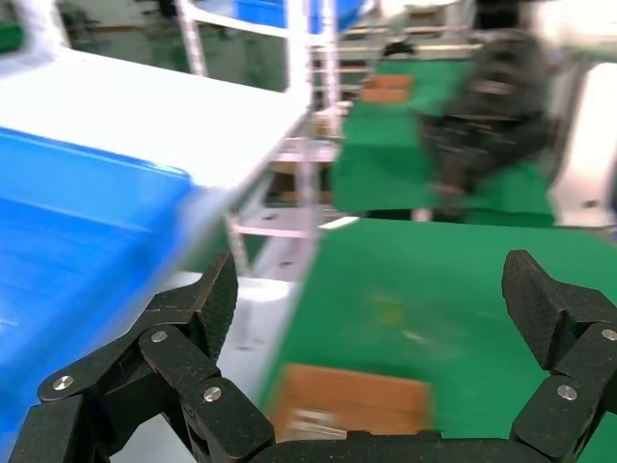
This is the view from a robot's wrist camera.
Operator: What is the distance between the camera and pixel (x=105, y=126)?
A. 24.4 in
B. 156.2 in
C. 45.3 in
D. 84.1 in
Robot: A. 24.4 in
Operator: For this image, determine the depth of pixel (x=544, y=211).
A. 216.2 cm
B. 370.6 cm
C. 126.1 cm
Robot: C. 126.1 cm
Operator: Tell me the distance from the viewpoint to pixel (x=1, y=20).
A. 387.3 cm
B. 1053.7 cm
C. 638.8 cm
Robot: A. 387.3 cm
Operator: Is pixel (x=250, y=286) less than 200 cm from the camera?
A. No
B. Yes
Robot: B. Yes
